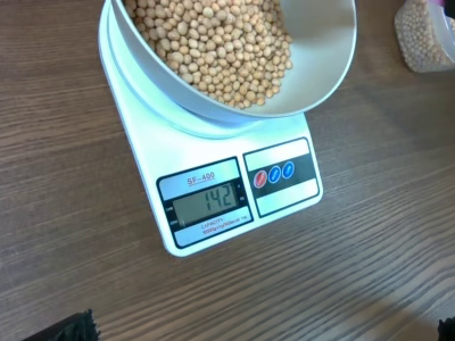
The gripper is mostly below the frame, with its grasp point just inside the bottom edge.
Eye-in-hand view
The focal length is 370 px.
<question>What's the left-right and up-down distance between where the gripper is pointing and the bowl at (320, 21)?
A: left 1.3 inches; down 3.0 inches
B: right 1.3 inches; up 3.0 inches
C: left 1.3 inches; up 3.0 inches
D: right 1.3 inches; down 3.0 inches</question>
<answer>B</answer>
<question>In this picture, the scale at (229, 174) is left of the gripper or right?
A: left
B: right</question>
<answer>A</answer>
<question>What forward distance along the gripper's pointing direction separates the fingertips from the bowl at (320, 21)?
A: 19.2 inches
B: 37.9 inches
C: 9.8 inches
D: 74.6 inches</question>
<answer>C</answer>
